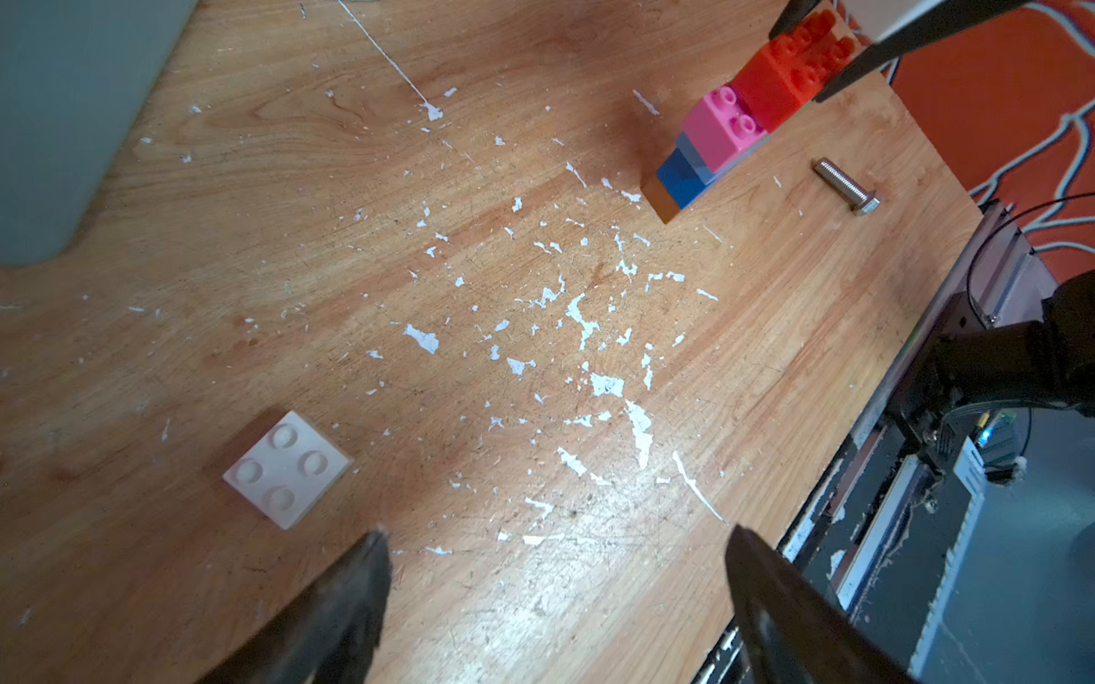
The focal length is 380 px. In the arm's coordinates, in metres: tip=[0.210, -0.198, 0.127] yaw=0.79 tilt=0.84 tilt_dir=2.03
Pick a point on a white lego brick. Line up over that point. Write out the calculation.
White lego brick: at (294, 464)
Spot straight below the gripper: (479, 505)
Gap right in the picture ≈ -0.081 m
Gap up in the picture ≈ 0.019 m
Picture right, in the arm's axes = (cos(yaw), sin(yaw)) = (cos(0.79), sin(0.79)) = (0.704, 0.710)
Picture up, in the arm's axes = (-sin(yaw), cos(yaw)) = (-0.710, 0.704)
Move = gap right · picture right + gap up · picture up = -0.081 · (0.704, 0.710) + 0.019 · (-0.710, 0.704) = (-0.071, -0.044) m
New position = tip + move = (0.210, -0.198) + (-0.071, -0.044) = (0.139, -0.242) m
Distance to move = √((-0.071)² + (-0.044)²) = 0.084 m
Lined up already (within 0.02 m)? 0.084 ≥ 0.02, so no
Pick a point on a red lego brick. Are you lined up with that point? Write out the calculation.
Red lego brick: at (793, 67)
Spot straight below the gripper: (479, 505)
Gap right in the picture ≈ 0.118 m
Gap up in the picture ≈ 0.185 m
Picture right, in the arm's axes = (cos(yaw), sin(yaw)) = (cos(0.79), sin(0.79)) = (0.704, 0.710)
Picture up, in the arm's axes = (-sin(yaw), cos(yaw)) = (-0.710, 0.704)
Move = gap right · picture right + gap up · picture up = 0.118 · (0.704, 0.710) + 0.185 · (-0.710, 0.704) = (-0.048, 0.214) m
New position = tip + move = (0.210, -0.198) + (-0.048, 0.214) = (0.162, 0.016) m
Distance to move = √((-0.048)² + 0.214²) = 0.219 m
Lined up (within 0.02 m)? 0.219 ≥ 0.02, so no
